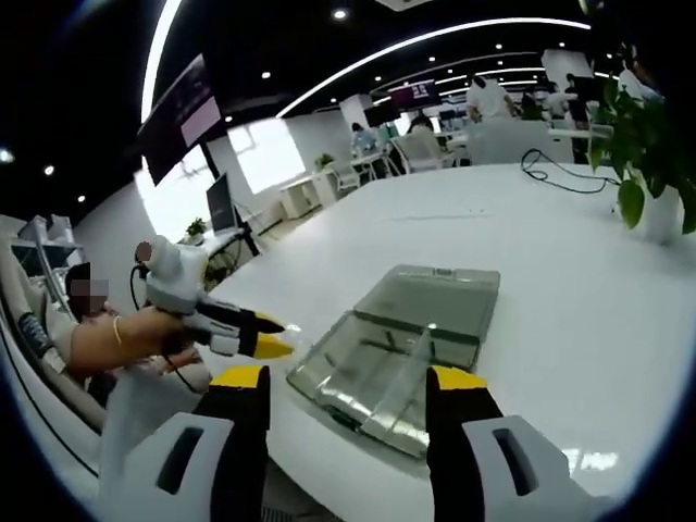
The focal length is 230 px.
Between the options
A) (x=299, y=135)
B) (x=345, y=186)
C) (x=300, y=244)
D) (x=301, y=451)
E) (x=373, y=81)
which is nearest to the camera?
(x=301, y=451)

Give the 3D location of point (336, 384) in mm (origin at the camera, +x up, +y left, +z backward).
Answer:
(-135, 14, -236)

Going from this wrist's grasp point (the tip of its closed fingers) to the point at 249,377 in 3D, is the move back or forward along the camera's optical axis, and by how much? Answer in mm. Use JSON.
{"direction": "back", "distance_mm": 40}

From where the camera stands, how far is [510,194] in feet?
1.63

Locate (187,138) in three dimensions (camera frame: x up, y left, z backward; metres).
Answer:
(0.504, 0.640, -0.640)

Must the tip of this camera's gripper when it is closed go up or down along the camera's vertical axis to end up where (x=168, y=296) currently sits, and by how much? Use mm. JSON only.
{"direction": "up", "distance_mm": 31}

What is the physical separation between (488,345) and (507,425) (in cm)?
18.6

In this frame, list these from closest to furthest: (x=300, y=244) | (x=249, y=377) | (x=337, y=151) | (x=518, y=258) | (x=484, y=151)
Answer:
(x=249, y=377)
(x=518, y=258)
(x=300, y=244)
(x=484, y=151)
(x=337, y=151)

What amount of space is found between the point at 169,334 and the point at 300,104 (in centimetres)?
612.8

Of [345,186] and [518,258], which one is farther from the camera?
[345,186]

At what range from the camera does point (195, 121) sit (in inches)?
23.44

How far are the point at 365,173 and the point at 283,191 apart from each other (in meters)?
2.00

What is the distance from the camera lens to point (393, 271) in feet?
1.12

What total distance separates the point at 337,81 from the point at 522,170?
5121mm

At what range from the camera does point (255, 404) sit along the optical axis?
0.07m

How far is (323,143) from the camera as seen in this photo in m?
5.54

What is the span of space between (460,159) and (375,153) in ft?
7.23

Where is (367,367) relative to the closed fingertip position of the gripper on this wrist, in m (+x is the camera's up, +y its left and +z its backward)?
(-0.054, -0.016, -0.119)

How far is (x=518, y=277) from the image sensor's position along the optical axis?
10.20 inches

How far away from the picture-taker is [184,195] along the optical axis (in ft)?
11.66

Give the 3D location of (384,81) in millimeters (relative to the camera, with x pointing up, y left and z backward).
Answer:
(4488, -858, -4213)

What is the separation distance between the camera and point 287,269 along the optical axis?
23.22 inches

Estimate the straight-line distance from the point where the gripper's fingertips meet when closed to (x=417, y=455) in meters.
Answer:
0.11

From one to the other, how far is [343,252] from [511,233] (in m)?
0.38

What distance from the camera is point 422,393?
19.0 cm

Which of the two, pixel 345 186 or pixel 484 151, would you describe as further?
pixel 345 186

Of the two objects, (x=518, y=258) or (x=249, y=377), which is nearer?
(x=249, y=377)
